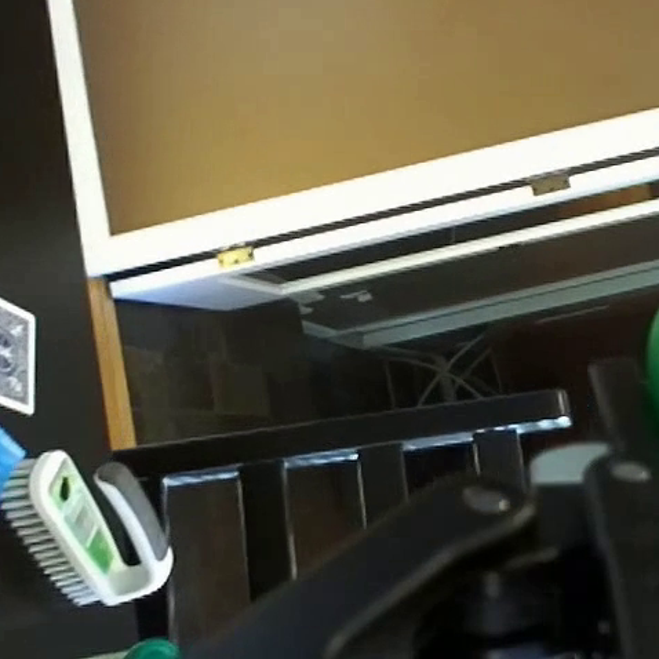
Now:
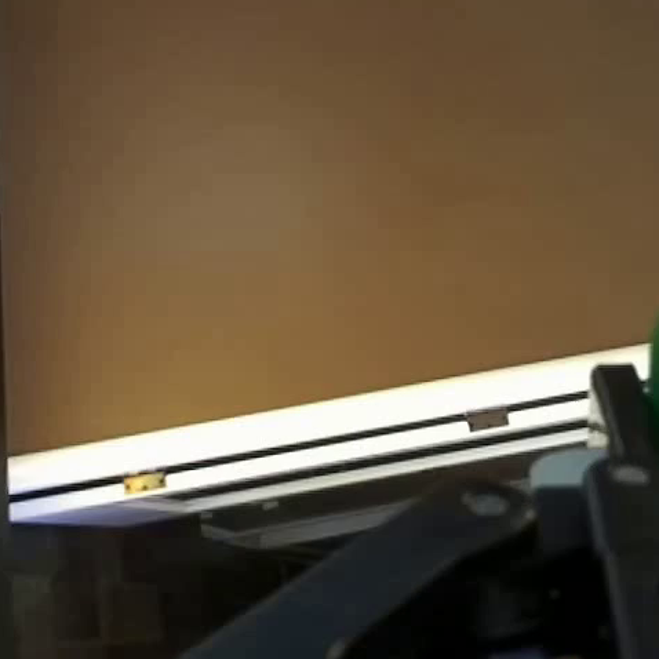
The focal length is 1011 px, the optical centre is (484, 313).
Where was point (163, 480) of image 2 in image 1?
[252, 254]
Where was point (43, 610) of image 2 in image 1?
[160, 377]
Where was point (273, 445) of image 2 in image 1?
[352, 216]
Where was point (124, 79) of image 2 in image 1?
out of view
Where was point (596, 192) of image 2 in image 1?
out of view
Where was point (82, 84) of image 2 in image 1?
out of view
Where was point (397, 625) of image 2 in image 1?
on the gripper
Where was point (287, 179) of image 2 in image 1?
out of view
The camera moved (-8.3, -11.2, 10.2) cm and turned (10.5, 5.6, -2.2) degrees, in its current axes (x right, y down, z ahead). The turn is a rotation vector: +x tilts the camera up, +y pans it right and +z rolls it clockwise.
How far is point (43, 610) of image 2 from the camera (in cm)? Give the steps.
In image 1: (160, 377)
Lens distortion: small
Without the rotation = (160, 377) rotated by (-10.5, -5.6, 2.2) degrees = (30, 558)
Parallax in y = 558 - 610 = -52 px
Pixels from centre = 558 - 313 = 245 px
Depth = (focal length * move down - pixels from centre * move ahead) / parallax = (1011 * (-11.2) - 245 * 10.2) / (-52) = (-11323.2 - 2499) / (-52) = -13822.2 / (-52) = 265.8 cm
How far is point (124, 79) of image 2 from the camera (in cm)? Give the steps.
In image 1: out of view, so can't triangulate
Estimated depth ~ 247.7 cm
